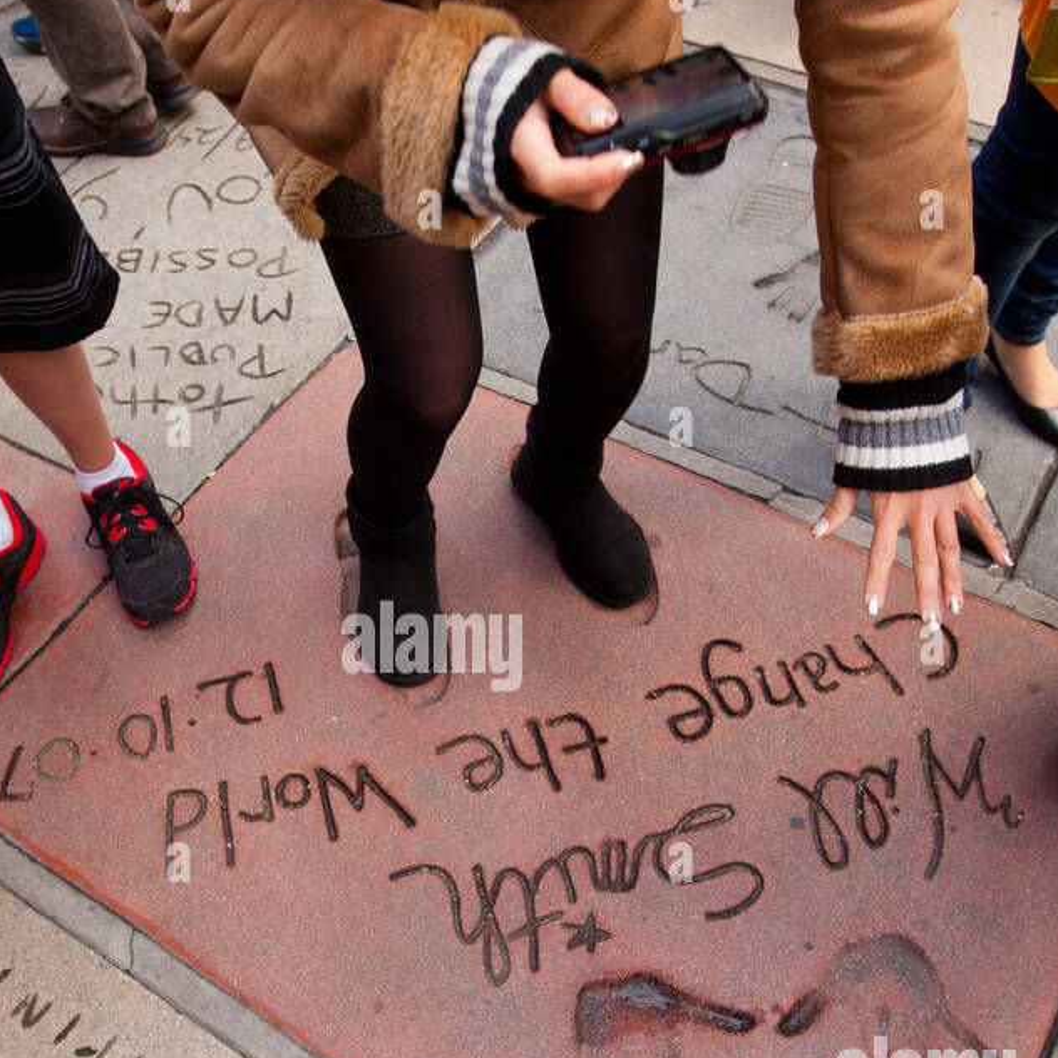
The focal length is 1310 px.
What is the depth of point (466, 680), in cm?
144.3
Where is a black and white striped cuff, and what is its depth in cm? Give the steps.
Pixel: (496, 124)
Endpoints: (482, 216), (516, 35)
Span in the image = sqrt((516 - 482)^2 + (216 - 35)^2) = 184 px
True span ≈ 10.7 cm
Depth = focal length * true span / span in the image = 1310 * 10.7 / 184 = 76.2 cm
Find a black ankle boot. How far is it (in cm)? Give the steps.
Pixel: (400, 591)
Endpoints: (354, 482), (412, 685)
Span in the image = sqrt((412 - 354)^2 + (685 - 482)^2) = 211 px
True span ≈ 22.5 cm
Depth = focal length * true span / span in the image = 1310 * 22.5 / 211 = 139.7 cm
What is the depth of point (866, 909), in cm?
126.2
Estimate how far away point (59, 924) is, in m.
1.319
